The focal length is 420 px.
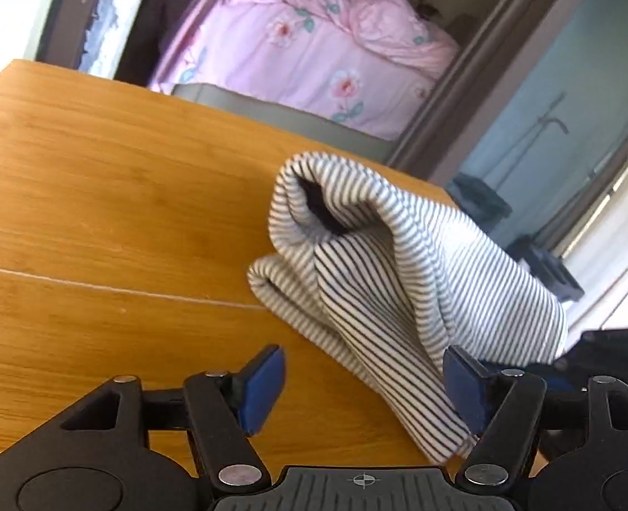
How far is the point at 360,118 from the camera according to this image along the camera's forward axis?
57.95 inches

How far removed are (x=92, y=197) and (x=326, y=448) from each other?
19.4 cm

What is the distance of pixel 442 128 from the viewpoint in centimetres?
87.5

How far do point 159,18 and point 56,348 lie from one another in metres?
2.114

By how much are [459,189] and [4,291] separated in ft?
4.662

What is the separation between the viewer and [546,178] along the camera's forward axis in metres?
1.439

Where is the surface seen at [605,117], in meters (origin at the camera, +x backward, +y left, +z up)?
(-1.241, -1.088, 0.532)

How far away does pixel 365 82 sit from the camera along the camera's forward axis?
135.2 cm

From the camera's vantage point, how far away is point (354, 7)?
1177mm

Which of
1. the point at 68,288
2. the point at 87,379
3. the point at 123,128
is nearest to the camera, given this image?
the point at 87,379

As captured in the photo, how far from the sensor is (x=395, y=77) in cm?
136.2

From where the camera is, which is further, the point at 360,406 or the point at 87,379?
the point at 360,406

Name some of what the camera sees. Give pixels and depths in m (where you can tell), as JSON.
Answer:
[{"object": "pink floral quilt", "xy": [305, 39], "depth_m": 1.172}, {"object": "black-and-white striped garment", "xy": [417, 274], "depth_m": 0.194}, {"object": "wooden table", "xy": [81, 218], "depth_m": 0.213}, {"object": "glass sliding door", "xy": [584, 79]}]

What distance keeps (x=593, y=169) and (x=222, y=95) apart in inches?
53.10

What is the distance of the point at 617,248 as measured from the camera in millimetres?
1242

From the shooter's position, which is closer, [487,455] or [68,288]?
[487,455]

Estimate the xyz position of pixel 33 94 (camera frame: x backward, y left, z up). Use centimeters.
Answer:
(-27.1, 23.7, 13.0)

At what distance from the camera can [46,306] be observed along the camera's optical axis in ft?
0.532
